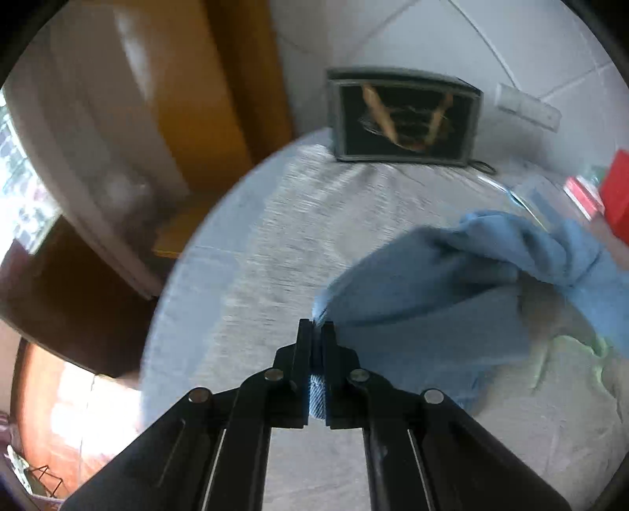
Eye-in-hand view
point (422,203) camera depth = 34.3 centimetres.
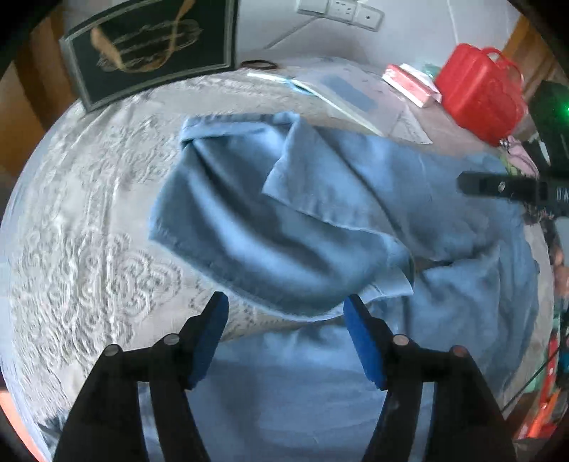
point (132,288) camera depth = 14.4 centimetres.
